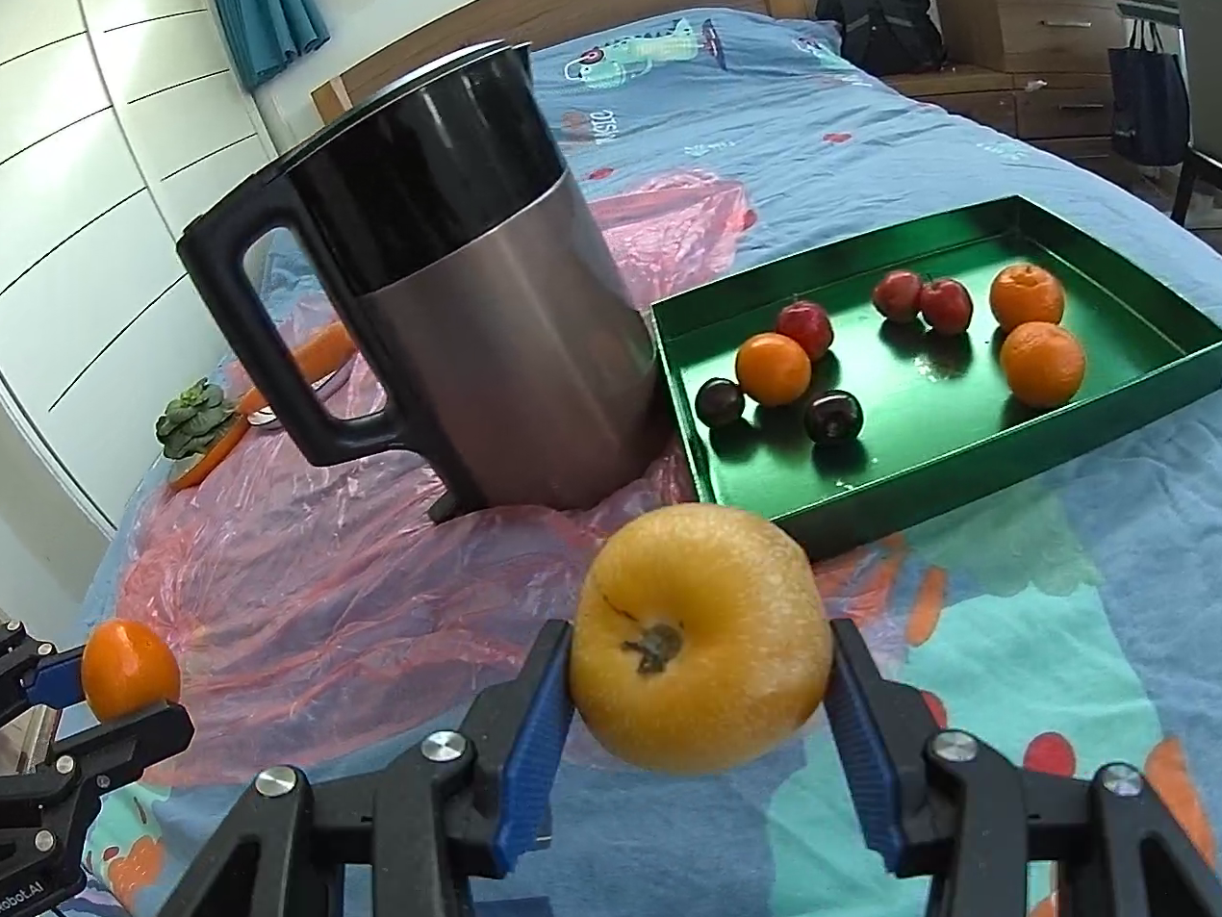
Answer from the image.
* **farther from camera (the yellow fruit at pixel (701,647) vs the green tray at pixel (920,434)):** the green tray
